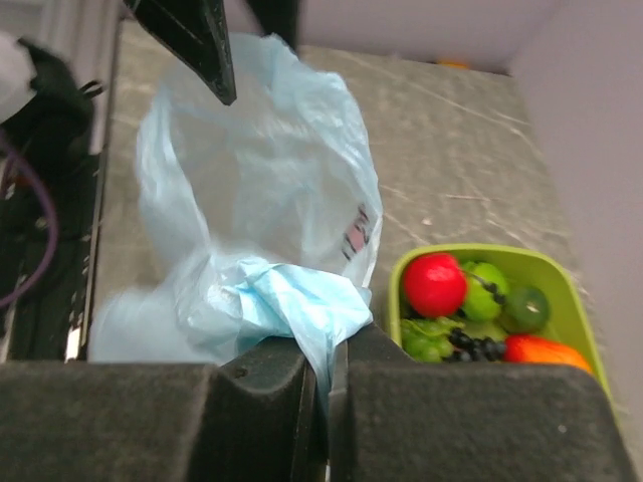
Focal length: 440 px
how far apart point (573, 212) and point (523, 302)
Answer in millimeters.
Best guess: 251 millimeters.
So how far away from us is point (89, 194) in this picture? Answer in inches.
It's roughly 21 inches from the lens.
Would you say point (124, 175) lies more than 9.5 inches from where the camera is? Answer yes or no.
Yes
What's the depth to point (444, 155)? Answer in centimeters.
Roughly 71 centimeters.
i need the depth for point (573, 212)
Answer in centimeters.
It's roughly 71 centimeters from the lens.
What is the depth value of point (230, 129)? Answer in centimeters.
Close to 31 centimeters.
